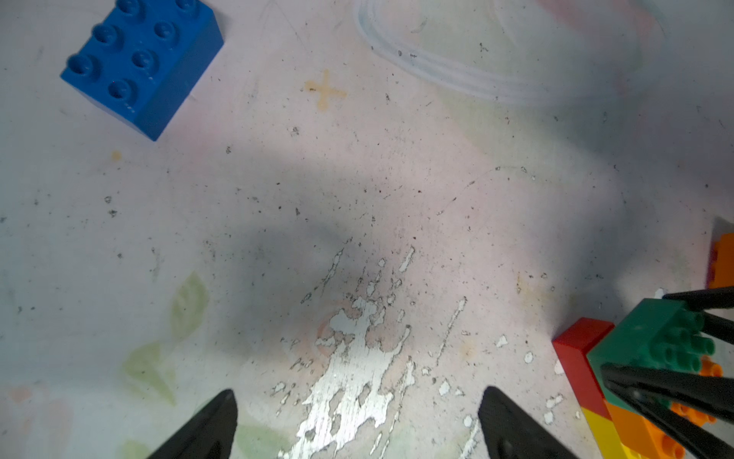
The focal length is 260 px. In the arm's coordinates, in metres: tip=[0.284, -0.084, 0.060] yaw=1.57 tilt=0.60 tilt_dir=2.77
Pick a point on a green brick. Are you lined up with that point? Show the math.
Green brick: at (656, 338)
Going straight down, the gripper lands at: (336, 348)
Gap right in the picture ≈ 0.170 m
Gap up in the picture ≈ 0.006 m
Picture right, in the arm's axes = (cos(yaw), sin(yaw)) = (cos(1.57), sin(1.57)) = (0.001, 1.000)
Picture up, in the arm's axes = (-sin(yaw), cos(yaw)) = (-1.000, 0.001)
Move = gap right × picture right + gap up × picture up = 0.170 × (0.001, 1.000) + 0.006 × (-1.000, 0.001) = (-0.006, 0.170) m
Target = tip + move = (0.284, -0.084) + (-0.006, 0.170) = (0.278, 0.086) m
Length of the move = √((-0.006)² + 0.170²) = 0.170 m
Lined up (within 0.02 m)? 0.170 ≥ 0.02, so no
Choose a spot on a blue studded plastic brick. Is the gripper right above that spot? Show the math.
Blue studded plastic brick: at (141, 62)
Going straight down, the gripper lands at: (336, 348)
Gap right in the picture ≈ -0.093 m
Gap up in the picture ≈ 0.130 m
Picture right, in the arm's axes = (cos(yaw), sin(yaw)) = (cos(1.57), sin(1.57)) = (0.001, 1.000)
Picture up, in the arm's axes = (-sin(yaw), cos(yaw)) = (-1.000, 0.001)
Move = gap right × picture right + gap up × picture up = -0.093 × (0.001, 1.000) + 0.130 × (-1.000, 0.001) = (-0.130, -0.093) m
Target = tip + move = (0.284, -0.084) + (-0.130, -0.093) = (0.154, -0.177) m
Length of the move = √((-0.130)² + (-0.093)²) = 0.160 m
Lined up (within 0.02 m)? 0.160 ≥ 0.02, so no
